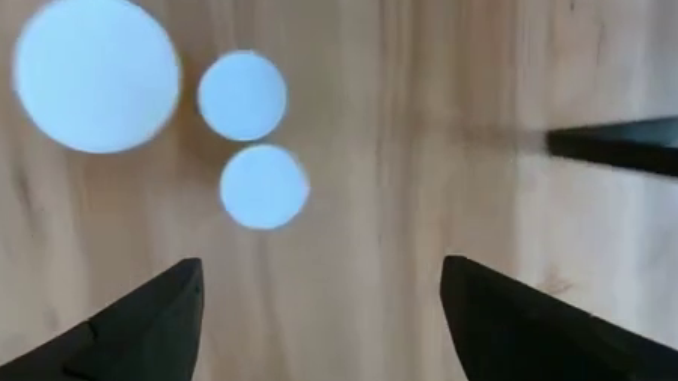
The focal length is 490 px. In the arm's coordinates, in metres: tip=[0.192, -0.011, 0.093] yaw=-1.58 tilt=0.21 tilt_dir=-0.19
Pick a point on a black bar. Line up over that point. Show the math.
Black bar: pixel (651, 148)
Going straight down, the gripper lands at: (300, 198)
Offset right in the image ≈ 0.101 m
Offset up in the image ≈ 0.027 m
Image right, in the arm's axes = (cos(yaw), sin(yaw)) = (cos(-1.58), sin(-1.58)) = (-0.009, -1.000)
Image up, in the arm's axes = (-sin(yaw), cos(yaw)) = (1.000, -0.009)
Move = offset right × image right + offset up × image up = 0.101 × (-0.009, -1.000) + 0.027 × (1.000, -0.009) = (0.026, -0.101) m
New position = tip + move = (0.192, -0.011) + (0.026, -0.101) = (0.218, -0.112) m
Length of the move = √(0.026² + (-0.101)²) = 0.104 m
Lined up already (within 0.02 m)? 0.104 ≥ 0.02, so no
